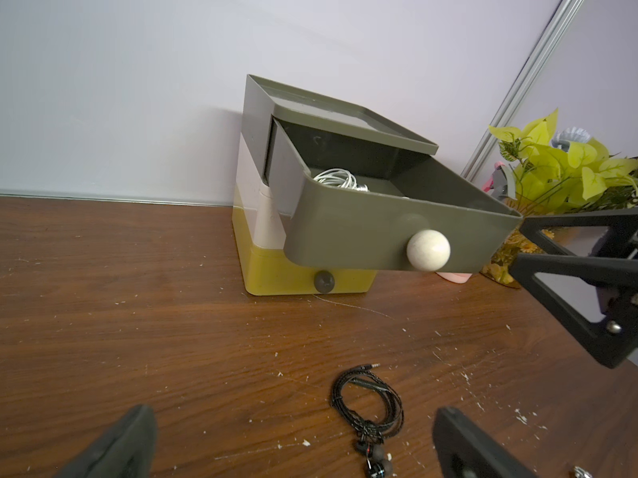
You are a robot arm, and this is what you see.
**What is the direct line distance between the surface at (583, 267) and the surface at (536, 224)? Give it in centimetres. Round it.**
about 10 cm

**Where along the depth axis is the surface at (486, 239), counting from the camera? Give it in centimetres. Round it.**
about 24 cm

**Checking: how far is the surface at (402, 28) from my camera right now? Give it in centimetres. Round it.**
about 53 cm

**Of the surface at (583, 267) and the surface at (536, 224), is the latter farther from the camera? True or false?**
true

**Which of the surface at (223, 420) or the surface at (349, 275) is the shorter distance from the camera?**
the surface at (223, 420)

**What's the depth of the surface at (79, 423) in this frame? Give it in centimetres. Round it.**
about 19 cm

